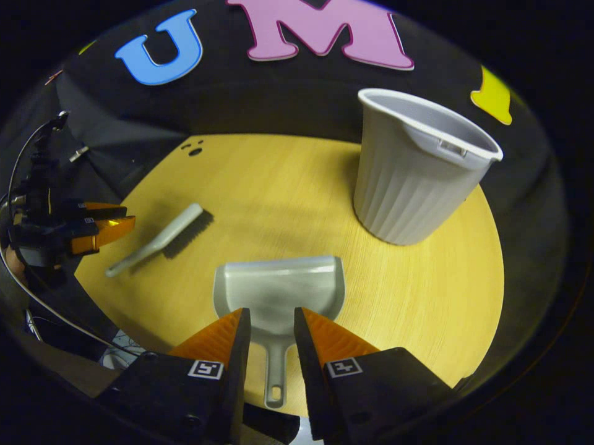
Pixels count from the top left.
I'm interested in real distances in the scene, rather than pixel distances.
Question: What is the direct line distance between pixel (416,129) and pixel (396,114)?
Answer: roughly 0.030 m

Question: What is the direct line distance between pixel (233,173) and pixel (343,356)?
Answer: roughly 0.499 m

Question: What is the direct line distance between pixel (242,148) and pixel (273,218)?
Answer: roughly 0.357 m

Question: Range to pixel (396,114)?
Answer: Close to 0.168 m.

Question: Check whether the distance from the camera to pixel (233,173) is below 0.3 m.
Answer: No.

